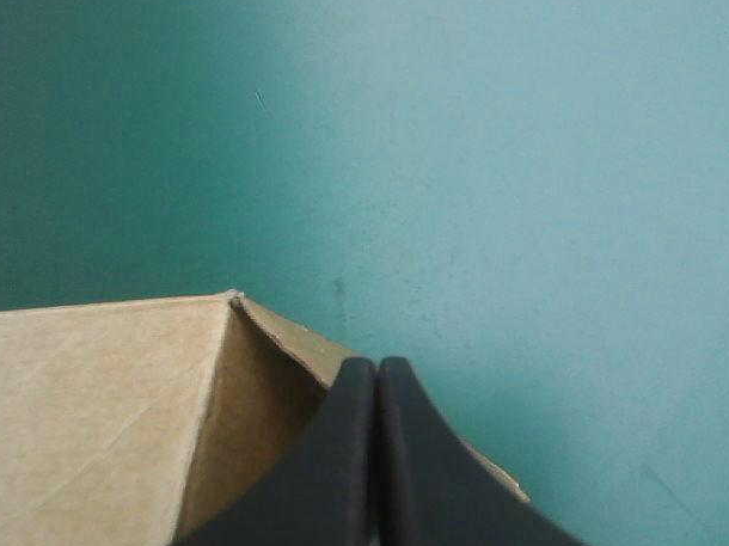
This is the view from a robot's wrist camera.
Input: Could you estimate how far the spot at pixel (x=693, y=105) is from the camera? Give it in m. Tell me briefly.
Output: Close to 0.322 m.
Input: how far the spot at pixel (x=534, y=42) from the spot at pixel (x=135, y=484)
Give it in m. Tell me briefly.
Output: Roughly 0.323 m in a straight line.
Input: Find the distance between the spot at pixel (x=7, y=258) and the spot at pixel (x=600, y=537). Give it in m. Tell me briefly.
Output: Approximately 0.393 m.
